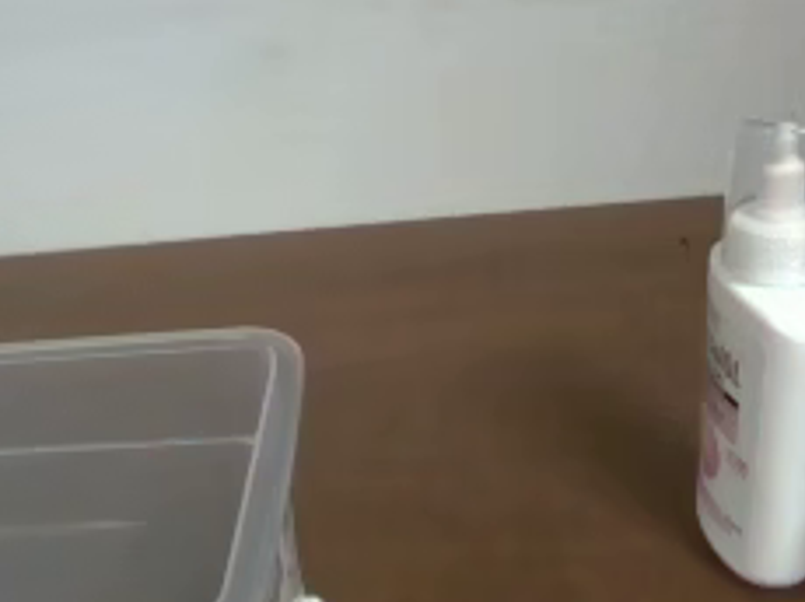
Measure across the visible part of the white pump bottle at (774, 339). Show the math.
True size ≈ 13.6 cm
Opposite edges: (762, 582), (786, 128)
Size in the image = √((786 - 762)² + (582 - 128)²) = 455 px
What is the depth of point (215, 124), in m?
0.608
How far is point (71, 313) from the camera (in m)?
0.573
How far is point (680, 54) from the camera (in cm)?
58.3
